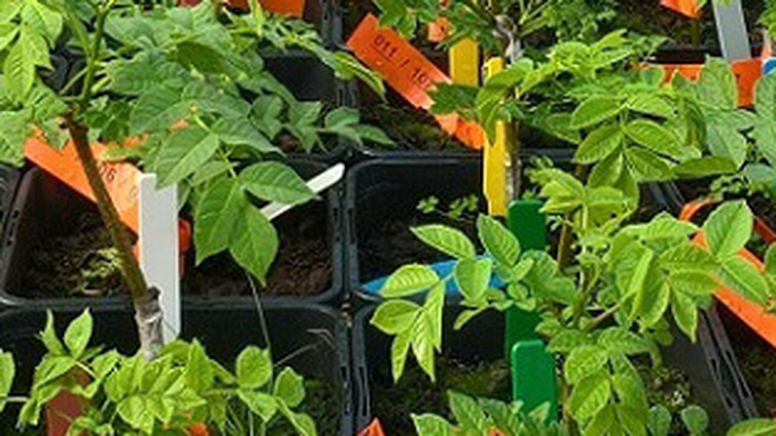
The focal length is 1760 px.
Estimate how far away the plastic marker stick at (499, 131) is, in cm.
66.4
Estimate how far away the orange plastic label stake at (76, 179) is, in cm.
64.0
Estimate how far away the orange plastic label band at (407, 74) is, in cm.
75.3
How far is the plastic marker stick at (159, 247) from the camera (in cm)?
58.1
